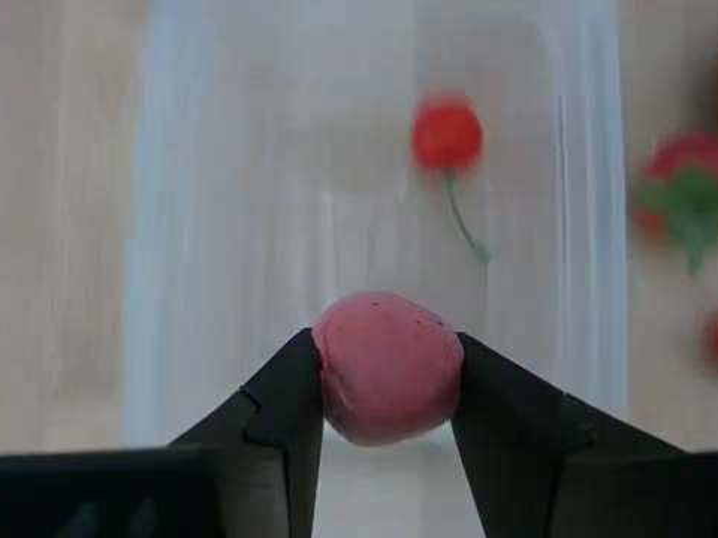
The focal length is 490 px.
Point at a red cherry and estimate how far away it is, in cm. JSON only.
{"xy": [446, 132], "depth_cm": 15.3}
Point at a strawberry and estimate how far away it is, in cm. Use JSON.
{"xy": [702, 196], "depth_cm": 13.9}
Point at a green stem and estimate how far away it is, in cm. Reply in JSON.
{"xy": [480, 251], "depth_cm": 16.9}
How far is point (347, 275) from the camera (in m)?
0.173
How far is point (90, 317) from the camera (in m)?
0.179
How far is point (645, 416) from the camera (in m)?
0.161
